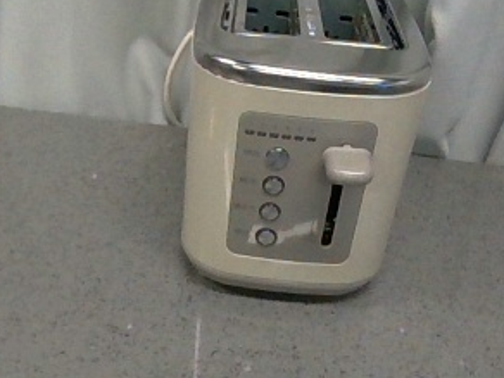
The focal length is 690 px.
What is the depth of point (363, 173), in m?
0.395
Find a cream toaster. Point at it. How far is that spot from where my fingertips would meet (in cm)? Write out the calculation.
Where the fingertips would meet: at (269, 323), depth ≈ 10.2 cm
Cream toaster: at (309, 63), depth ≈ 40.5 cm
Forward = object depth - fingertip depth = 40.5 - 10.2 = 30.3 cm
Right of the fingertips ≈ 5.4 cm
Down from the fingertips ≈ -9.8 cm
Straight-line distance = √(forward² + right² + down²) = √(30.3² + 5.4² + (-9.8)²) = 32.3 cm
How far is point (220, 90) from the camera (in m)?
0.412
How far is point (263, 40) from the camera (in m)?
0.425
